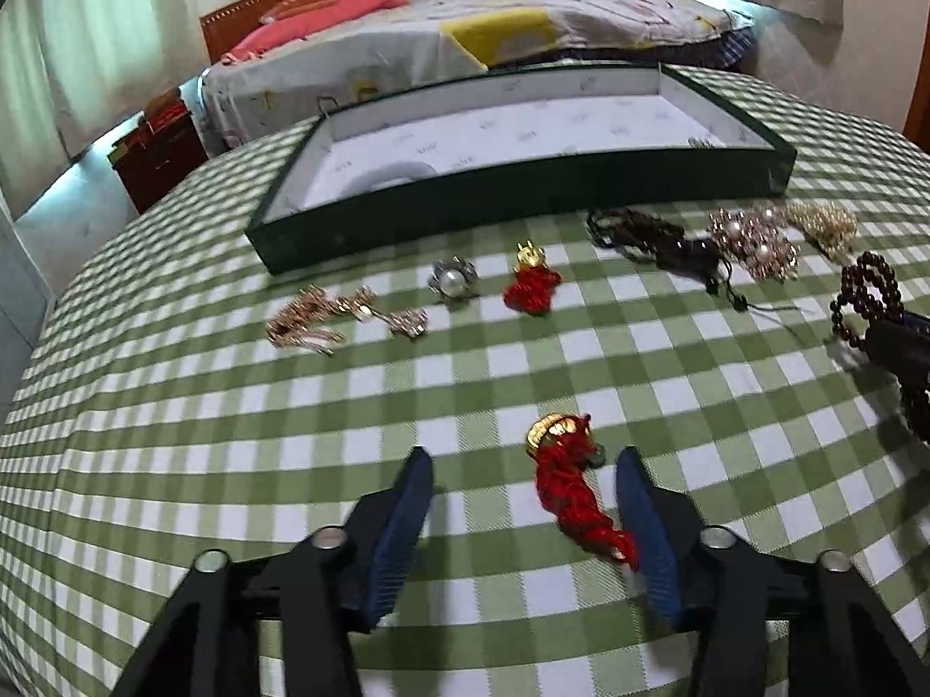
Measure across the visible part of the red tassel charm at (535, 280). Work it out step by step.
True size ≈ 1.8 cm
Edges: (515, 274), (555, 286)
Size in the image = √((555 − 515)² + (286 − 274)²) = 42 px
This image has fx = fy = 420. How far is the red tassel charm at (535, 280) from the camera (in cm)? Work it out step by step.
Depth = focal length × true size ÷ size in the image = 420 × 1.8 ÷ 42 = 18.0 cm
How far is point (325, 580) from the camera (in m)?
0.062
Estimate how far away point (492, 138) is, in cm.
29.1
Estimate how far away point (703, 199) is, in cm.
22.4
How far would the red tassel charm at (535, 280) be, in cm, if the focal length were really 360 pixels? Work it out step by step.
Depth = focal length × true size ÷ size in the image = 360 × 1.8 ÷ 42 = 15.4 cm
